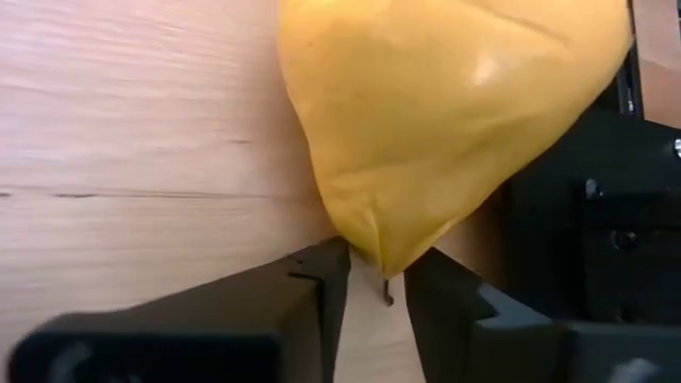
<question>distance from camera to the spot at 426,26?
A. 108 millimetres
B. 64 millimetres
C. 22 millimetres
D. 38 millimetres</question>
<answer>B. 64 millimetres</answer>
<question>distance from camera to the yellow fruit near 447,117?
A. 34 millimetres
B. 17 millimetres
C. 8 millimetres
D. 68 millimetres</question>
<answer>D. 68 millimetres</answer>
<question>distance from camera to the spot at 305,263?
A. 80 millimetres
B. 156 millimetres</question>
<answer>A. 80 millimetres</answer>
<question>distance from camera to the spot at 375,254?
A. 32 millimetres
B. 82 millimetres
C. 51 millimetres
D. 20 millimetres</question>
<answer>B. 82 millimetres</answer>
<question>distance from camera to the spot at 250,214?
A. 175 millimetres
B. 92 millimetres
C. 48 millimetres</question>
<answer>B. 92 millimetres</answer>
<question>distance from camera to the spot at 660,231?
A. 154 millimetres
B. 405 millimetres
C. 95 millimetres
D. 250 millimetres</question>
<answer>C. 95 millimetres</answer>
